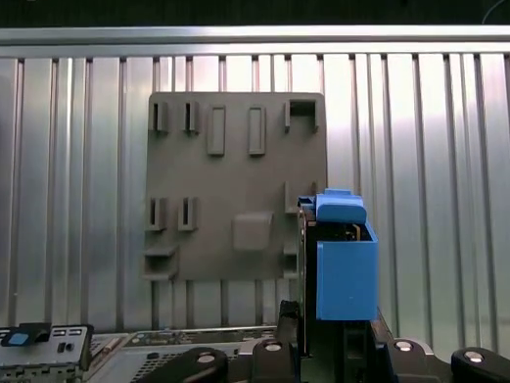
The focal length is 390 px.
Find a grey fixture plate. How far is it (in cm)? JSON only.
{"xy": [233, 157], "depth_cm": 44.8}
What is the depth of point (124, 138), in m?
0.45
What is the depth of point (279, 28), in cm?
47.2
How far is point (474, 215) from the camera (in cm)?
46.9
